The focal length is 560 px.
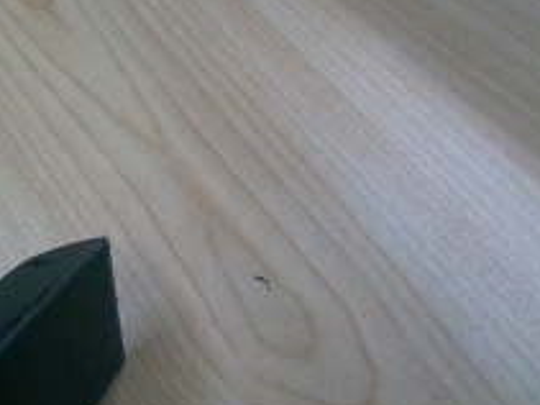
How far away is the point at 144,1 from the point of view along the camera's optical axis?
0.104 meters

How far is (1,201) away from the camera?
86 millimetres

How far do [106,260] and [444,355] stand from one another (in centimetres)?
4.3

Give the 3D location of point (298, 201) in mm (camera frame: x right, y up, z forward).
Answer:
(4, 0, 82)

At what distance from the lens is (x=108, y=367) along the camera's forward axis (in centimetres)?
6.5

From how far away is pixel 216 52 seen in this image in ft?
0.317

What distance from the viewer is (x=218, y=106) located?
9.1 centimetres

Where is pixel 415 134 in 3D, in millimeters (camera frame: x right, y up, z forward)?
(23, 11, 85)

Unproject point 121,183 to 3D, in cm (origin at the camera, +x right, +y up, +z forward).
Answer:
(-2.2, 0.3, 8.6)

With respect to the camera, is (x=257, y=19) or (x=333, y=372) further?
(x=257, y=19)

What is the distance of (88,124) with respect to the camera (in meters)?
0.092

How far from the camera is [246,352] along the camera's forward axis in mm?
72

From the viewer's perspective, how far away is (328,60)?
9.4cm

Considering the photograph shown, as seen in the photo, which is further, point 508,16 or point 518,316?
point 508,16

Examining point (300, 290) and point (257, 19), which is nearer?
point (300, 290)

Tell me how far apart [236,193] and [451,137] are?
34 mm

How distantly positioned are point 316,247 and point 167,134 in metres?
0.030

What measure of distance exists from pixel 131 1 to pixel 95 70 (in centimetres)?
1.6

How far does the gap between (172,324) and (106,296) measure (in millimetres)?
14

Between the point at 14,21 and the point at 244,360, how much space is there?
7.4cm

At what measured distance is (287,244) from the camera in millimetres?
79
